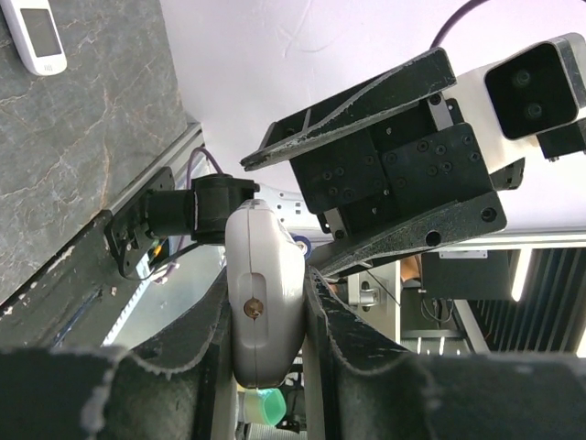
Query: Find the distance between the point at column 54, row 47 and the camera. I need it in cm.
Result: 34.0
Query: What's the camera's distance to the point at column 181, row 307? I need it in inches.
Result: 25.5
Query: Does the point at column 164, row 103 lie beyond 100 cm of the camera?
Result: Nope.
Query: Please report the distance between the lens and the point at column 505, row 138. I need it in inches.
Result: 9.1
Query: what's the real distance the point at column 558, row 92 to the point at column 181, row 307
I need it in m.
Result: 0.587
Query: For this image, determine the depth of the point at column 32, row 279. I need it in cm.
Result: 33.3
